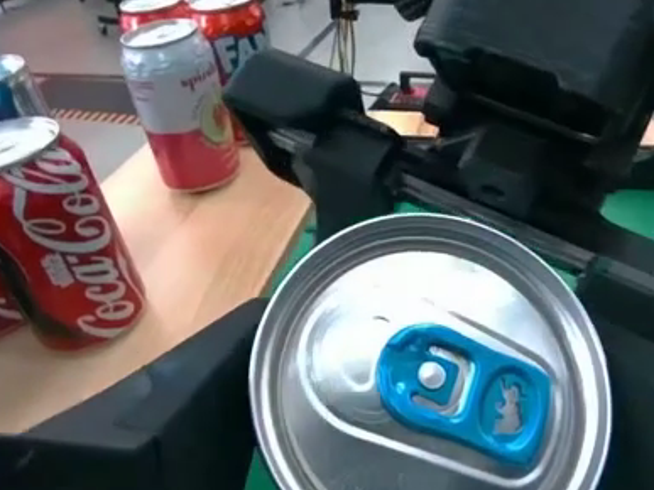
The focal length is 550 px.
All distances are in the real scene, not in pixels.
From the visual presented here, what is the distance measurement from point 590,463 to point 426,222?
0.043m

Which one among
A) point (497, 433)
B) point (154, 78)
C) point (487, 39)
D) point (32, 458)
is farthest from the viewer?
point (154, 78)

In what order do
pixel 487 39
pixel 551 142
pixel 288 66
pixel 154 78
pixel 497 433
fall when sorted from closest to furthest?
1. pixel 497 433
2. pixel 487 39
3. pixel 551 142
4. pixel 288 66
5. pixel 154 78

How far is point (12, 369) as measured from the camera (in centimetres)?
32.0

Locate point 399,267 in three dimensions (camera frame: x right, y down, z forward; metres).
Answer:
(0.012, 0.004, 0.090)

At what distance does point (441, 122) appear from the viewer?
0.519 ft

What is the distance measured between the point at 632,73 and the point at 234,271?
0.295 metres

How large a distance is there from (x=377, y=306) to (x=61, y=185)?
0.757 feet

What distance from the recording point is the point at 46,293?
29.1 centimetres

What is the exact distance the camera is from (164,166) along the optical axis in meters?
0.431

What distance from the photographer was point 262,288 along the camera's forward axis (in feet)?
1.150

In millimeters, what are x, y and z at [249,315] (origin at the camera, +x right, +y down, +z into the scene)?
(-14, 12, 98)

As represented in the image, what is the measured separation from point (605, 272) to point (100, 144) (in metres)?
2.903

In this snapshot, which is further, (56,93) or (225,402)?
(56,93)

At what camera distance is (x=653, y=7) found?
0.099 meters

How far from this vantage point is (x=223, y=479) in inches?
3.19

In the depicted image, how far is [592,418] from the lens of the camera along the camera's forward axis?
0.077 m

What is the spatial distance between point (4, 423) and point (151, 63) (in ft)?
0.774

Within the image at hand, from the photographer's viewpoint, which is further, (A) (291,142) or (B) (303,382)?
(A) (291,142)

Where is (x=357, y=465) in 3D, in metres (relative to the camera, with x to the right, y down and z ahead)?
(0.004, 0.031, 0.079)

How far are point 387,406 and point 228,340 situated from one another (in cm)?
2.6

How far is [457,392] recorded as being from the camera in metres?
0.080

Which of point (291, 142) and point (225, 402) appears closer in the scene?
point (225, 402)
